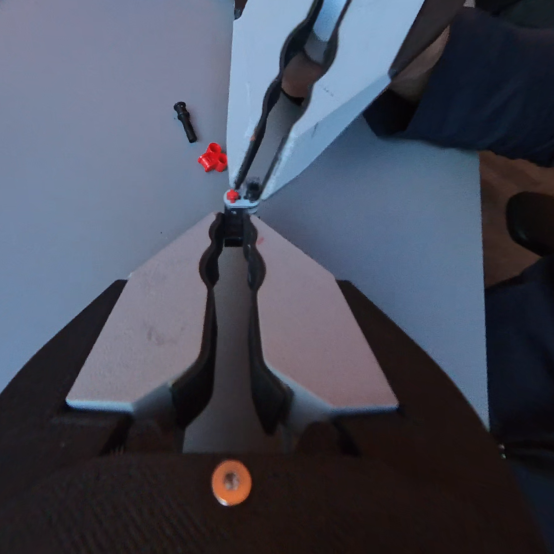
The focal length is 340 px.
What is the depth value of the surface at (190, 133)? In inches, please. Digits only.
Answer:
7.1
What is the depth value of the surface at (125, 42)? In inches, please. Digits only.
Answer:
7.2
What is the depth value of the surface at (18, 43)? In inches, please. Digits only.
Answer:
5.9
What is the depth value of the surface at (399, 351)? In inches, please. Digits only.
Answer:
3.2
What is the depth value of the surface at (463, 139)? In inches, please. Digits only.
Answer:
11.3
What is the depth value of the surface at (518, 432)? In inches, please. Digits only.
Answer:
9.4
